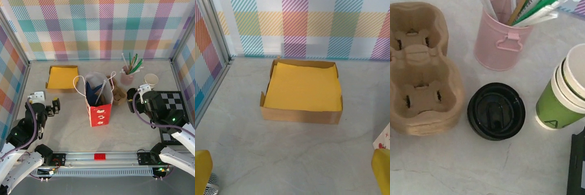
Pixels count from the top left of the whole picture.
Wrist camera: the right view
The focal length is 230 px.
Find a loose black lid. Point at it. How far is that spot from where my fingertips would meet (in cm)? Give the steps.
Where the fingertips would meet: pixel (483, 183), depth: about 9.3 cm
Loose black lid: pixel (495, 111), depth: about 37.3 cm
Ahead = object depth - fingertip depth = 37.3 - 9.3 = 28.0 cm
Right of the fingertips: about 2.5 cm
Down from the fingertips: about -1.2 cm
Total distance = sqrt(ahead^2 + right^2 + down^2) = sqrt(28.0^2 + 2.5^2 + (-1.2)^2) = 28.1 cm
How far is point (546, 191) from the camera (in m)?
0.353
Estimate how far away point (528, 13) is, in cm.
36.3
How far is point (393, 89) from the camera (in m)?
0.300
